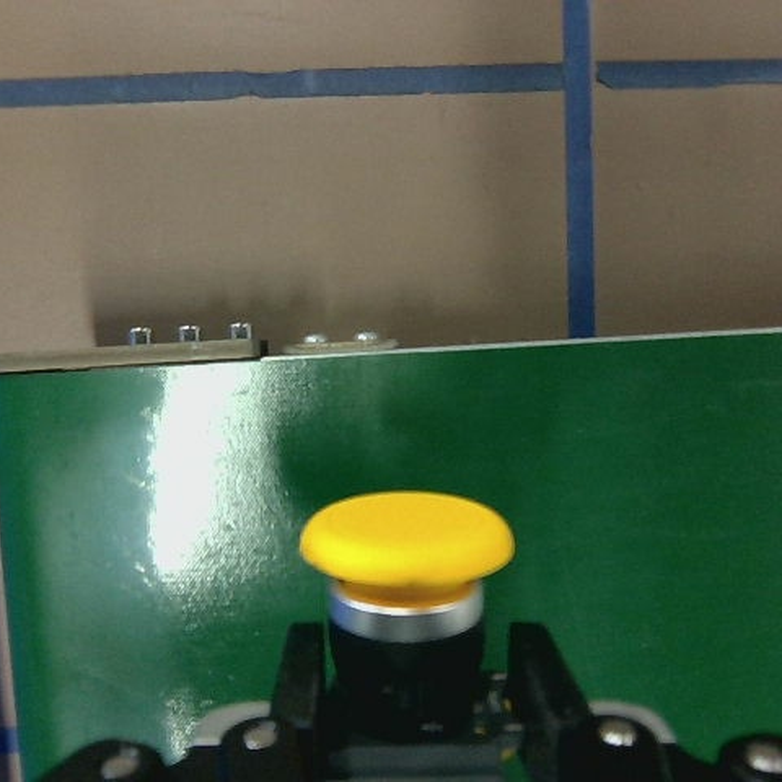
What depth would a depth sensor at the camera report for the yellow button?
about 5.2 inches
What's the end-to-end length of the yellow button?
about 1.5 inches
